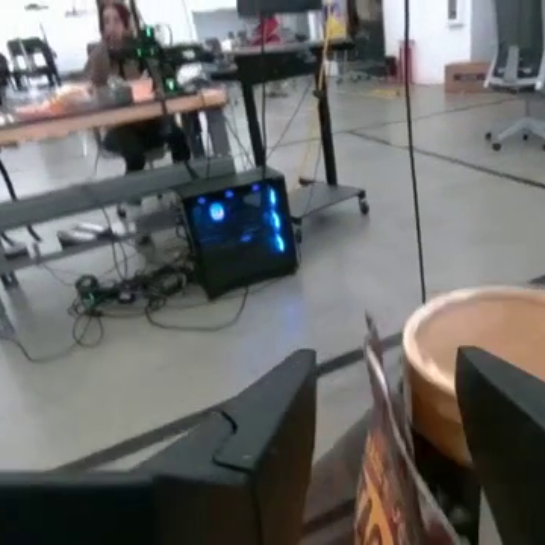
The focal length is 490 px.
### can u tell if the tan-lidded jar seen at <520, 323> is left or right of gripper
Easy: right.

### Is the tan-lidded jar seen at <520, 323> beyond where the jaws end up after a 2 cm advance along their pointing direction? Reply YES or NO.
YES

